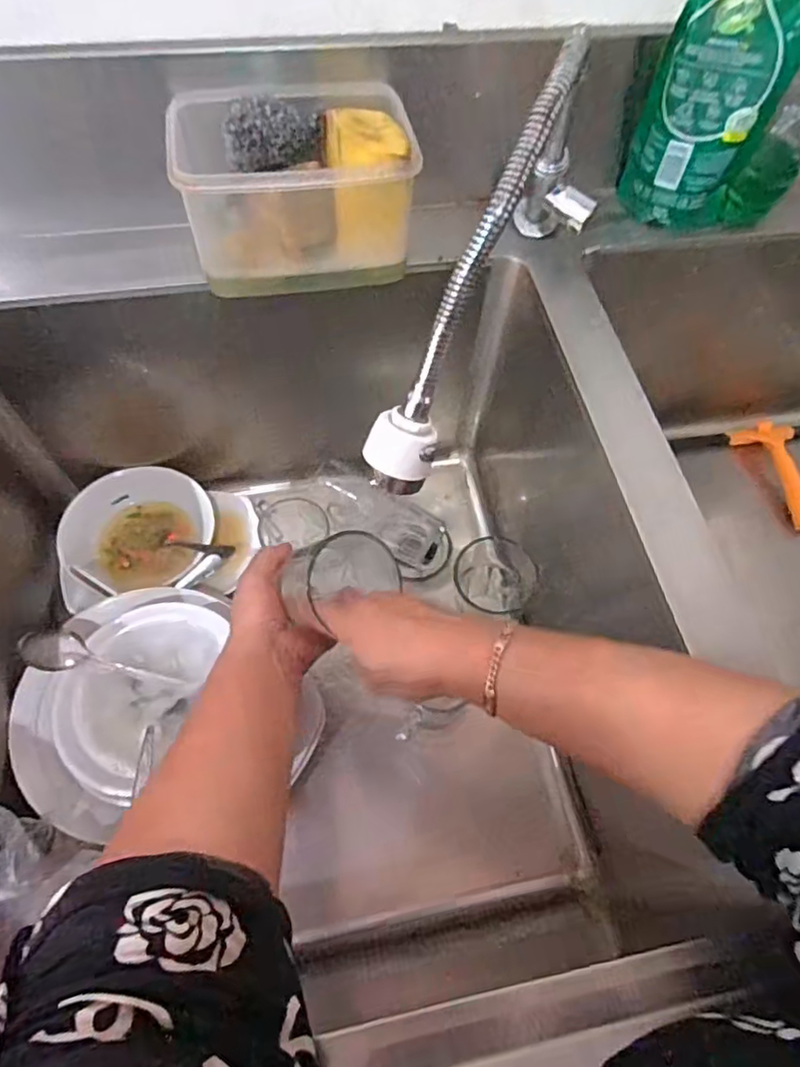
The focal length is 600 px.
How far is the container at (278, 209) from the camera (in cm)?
46.4
